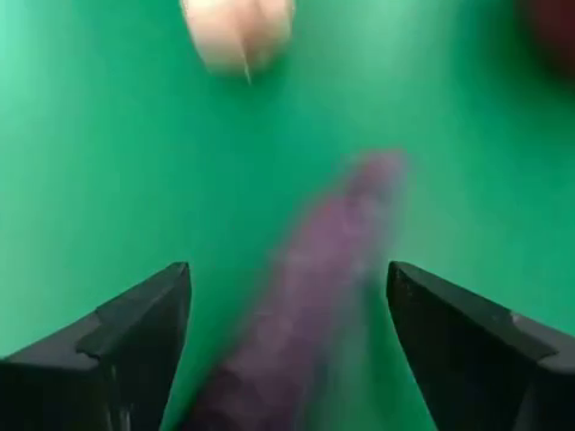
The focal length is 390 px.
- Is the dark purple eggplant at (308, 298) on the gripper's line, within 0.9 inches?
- Yes.
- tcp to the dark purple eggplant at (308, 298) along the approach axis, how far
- 0.6 centimeters.
